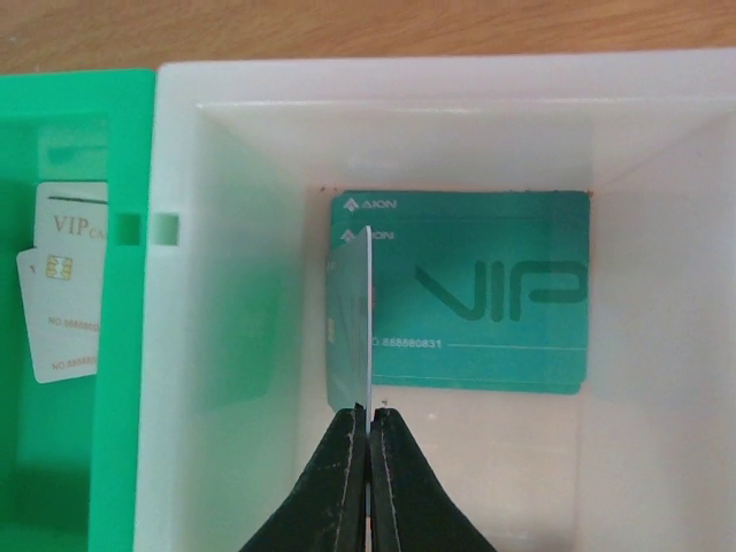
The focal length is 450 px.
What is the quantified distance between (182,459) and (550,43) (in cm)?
16.9

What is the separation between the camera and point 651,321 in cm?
10.7

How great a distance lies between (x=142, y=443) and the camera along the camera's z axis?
9.3cm

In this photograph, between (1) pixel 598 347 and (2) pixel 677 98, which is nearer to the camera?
(2) pixel 677 98

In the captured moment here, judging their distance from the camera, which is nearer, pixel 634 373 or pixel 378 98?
pixel 378 98

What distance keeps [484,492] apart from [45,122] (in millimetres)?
168

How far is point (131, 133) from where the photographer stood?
3.77 inches

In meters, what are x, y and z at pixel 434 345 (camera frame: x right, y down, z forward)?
(0.024, 0.025, 0.156)

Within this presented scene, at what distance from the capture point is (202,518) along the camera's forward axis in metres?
0.102

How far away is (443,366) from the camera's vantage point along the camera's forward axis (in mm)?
156

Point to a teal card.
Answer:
(351, 334)

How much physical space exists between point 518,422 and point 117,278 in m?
0.130

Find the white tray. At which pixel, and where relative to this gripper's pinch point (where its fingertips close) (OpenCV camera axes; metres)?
(644, 138), offset (0.058, -0.062, -0.001)

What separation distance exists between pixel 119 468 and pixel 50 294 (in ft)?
0.383

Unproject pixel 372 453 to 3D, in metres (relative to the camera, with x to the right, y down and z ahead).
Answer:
(0.001, 0.030, 0.075)

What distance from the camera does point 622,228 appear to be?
12.5 cm

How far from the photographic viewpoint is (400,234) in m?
0.158

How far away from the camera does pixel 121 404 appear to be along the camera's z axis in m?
0.094

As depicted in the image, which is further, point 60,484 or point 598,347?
point 60,484
